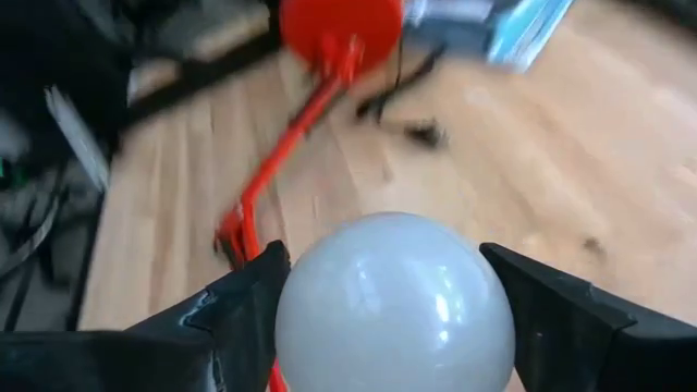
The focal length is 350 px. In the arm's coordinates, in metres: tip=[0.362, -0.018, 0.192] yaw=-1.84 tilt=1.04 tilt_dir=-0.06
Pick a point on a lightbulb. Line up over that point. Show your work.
Lightbulb: at (394, 305)
Where the gripper would land: (388, 258)
Offset right in the picture ≈ 0.007 m
Offset up in the picture ≈ -0.024 m
Picture right, in the arm's axes = (cos(yaw), sin(yaw)) = (cos(-1.84), sin(-1.84)) = (-0.266, -0.964)
Picture up, in the arm's axes = (-sin(yaw), cos(yaw)) = (0.964, -0.266)
Move = offset right × picture right + offset up × picture up = 0.007 × (-0.266, -0.964) + (-0.024) × (0.964, -0.266) = (-0.025, 0.000) m
New position = tip + move = (0.362, -0.018) + (-0.025, 0.000) = (0.337, -0.018) m
Distance to move = √((-0.025)² + 0.000²) = 0.025 m
Lined up already (within 0.02 m)? 0.025 ≥ 0.02, so no
